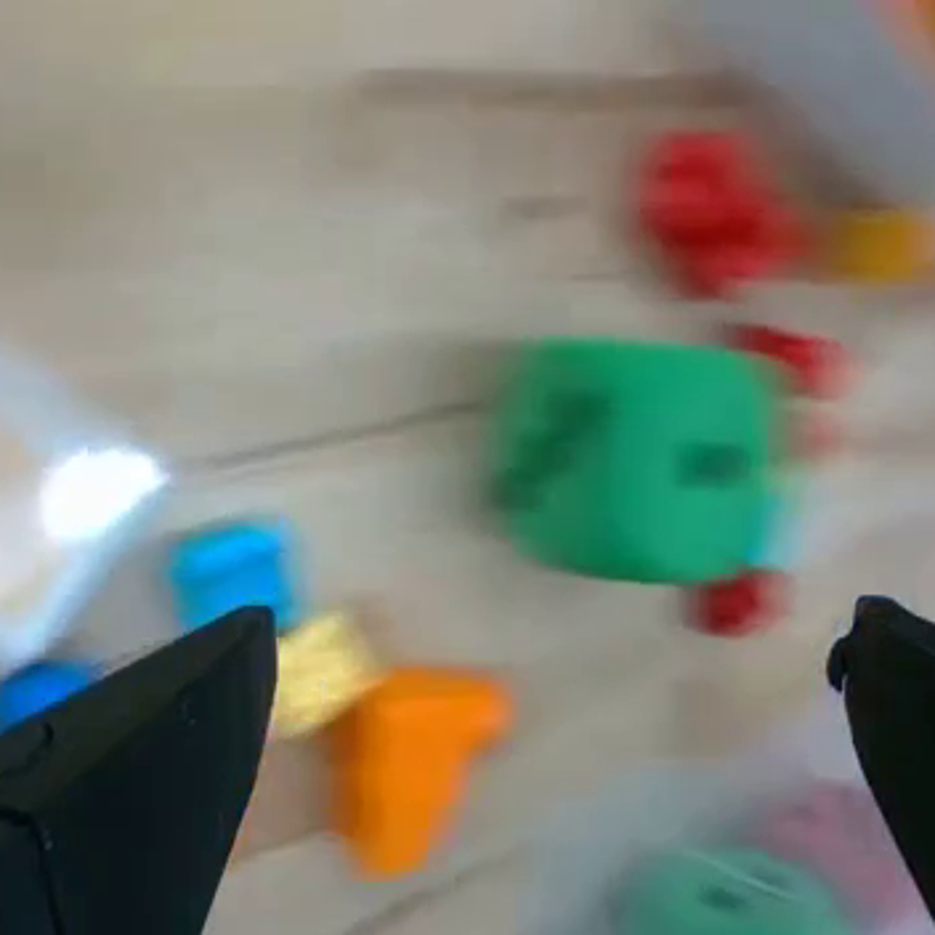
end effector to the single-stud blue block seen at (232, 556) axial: 14.3 cm.
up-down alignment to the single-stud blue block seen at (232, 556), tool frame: Down: 5.4 cm.
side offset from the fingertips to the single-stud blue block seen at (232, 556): Left: 8.6 cm.
